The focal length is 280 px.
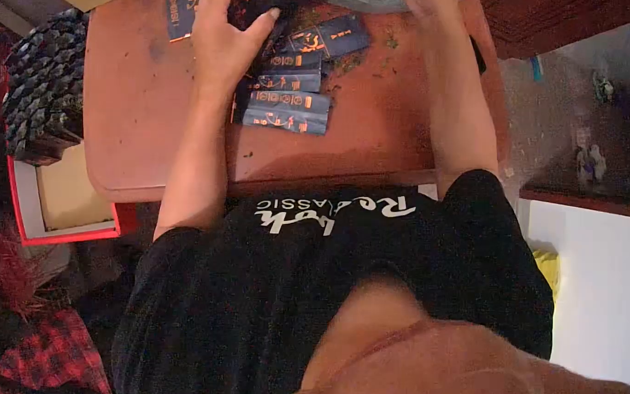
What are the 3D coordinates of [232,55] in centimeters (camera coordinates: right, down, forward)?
(-8.5, -15.4, 27.1)

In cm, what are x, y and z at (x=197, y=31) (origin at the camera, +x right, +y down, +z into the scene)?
(-12.4, -18.3, 25.4)

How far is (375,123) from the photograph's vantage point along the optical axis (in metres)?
0.400

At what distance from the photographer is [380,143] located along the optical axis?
1.329 feet

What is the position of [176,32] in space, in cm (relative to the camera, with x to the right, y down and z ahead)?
(-20.1, -24.8, 33.7)

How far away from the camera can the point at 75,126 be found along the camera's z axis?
402mm

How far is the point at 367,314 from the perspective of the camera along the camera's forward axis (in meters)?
0.183

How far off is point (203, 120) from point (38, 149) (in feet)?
1.598

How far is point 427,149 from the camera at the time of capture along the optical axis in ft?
1.358

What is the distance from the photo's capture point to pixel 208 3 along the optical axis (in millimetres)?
242

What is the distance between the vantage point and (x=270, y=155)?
387 mm

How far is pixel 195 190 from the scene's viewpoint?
324 mm

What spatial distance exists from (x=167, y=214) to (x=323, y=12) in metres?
0.368

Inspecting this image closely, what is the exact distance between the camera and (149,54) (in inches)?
13.10
